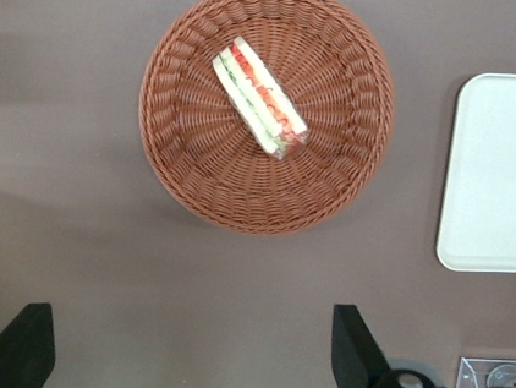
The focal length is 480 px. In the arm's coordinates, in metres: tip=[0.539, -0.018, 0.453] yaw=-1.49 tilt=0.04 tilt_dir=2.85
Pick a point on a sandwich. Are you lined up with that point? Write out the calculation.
Sandwich: at (259, 98)
Spot straight below the gripper: (225, 130)
Gap right in the image ≈ 0.039 m
Gap up in the image ≈ 0.046 m
Image right, in the arm's axes = (cos(yaw), sin(yaw)) = (cos(-1.49), sin(-1.49)) = (0.081, -0.997)
Image up, in the arm's axes = (-sin(yaw), cos(yaw)) = (0.997, 0.081)
Move = gap right × image right + gap up × image up = 0.039 × (0.081, -0.997) + 0.046 × (0.997, 0.081) = (0.049, -0.035) m
New position = tip + move = (0.539, -0.018) + (0.049, -0.035) = (0.588, -0.053) m
Distance to move = √(0.049² + (-0.035)²) = 0.060 m
Lined up (within 0.02 m)? 0.060 ≥ 0.02, so no
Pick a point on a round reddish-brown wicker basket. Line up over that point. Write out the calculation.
Round reddish-brown wicker basket: at (186, 147)
Spot straight below the gripper: (225, 130)
Gap right in the image ≈ -0.049 m
Gap up in the image ≈ -0.021 m
Image right, in the arm's axes = (cos(yaw), sin(yaw)) = (cos(-1.49), sin(-1.49)) = (0.081, -0.997)
Image up, in the arm's axes = (-sin(yaw), cos(yaw)) = (0.997, 0.081)
Move = gap right × image right + gap up × image up = -0.049 × (0.081, -0.997) + (-0.021) × (0.997, 0.081) = (-0.025, 0.047) m
New position = tip + move = (0.539, -0.018) + (-0.025, 0.047) = (0.514, 0.029) m
Distance to move = √((-0.025)² + 0.047²) = 0.053 m
Lined up to begin with (within 0.02 m)? 0.053 ≥ 0.02, so no
